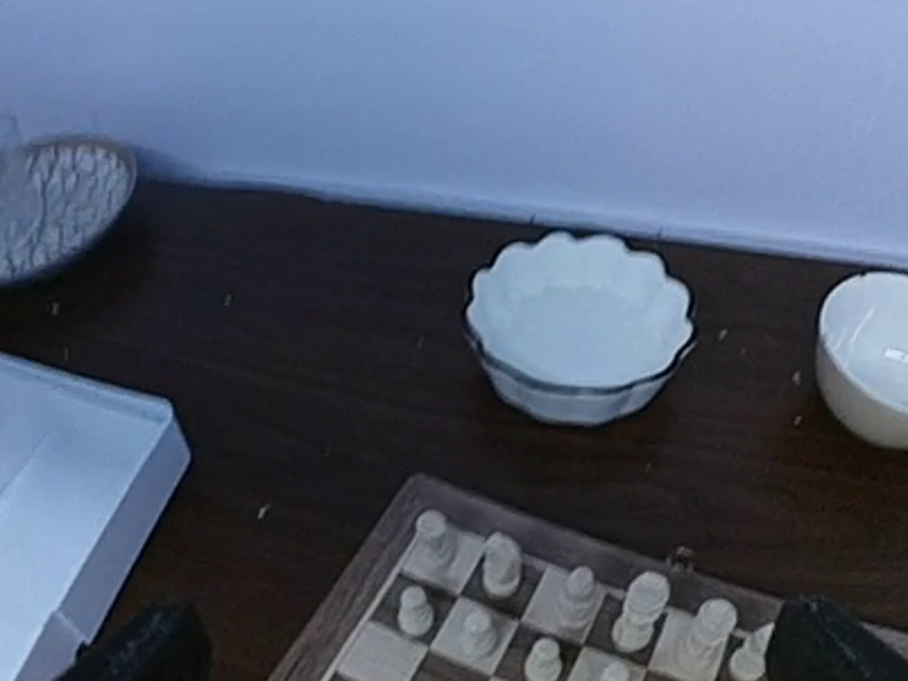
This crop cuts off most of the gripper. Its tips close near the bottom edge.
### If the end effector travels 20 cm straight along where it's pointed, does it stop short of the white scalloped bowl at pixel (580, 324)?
Yep

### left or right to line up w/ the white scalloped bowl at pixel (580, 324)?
Right

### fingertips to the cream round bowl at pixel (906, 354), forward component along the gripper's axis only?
Roughly 31.1 cm

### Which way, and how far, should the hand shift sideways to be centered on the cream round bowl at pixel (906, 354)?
Right by 27.2 cm

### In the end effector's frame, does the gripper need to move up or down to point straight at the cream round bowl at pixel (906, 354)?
Down

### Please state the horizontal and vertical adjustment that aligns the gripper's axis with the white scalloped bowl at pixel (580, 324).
Right by 6.4 cm, down by 15.7 cm

